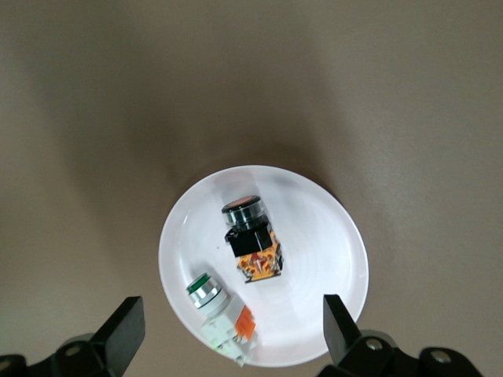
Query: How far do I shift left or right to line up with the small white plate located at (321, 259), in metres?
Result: Something like 0.071 m to the right.
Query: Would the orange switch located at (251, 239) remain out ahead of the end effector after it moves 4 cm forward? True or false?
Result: true
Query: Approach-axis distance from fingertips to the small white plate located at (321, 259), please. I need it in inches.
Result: 3.9 in along the approach axis.
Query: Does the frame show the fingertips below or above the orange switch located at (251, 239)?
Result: In the frame, the fingertips are below the orange switch located at (251, 239).
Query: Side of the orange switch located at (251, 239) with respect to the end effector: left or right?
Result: right
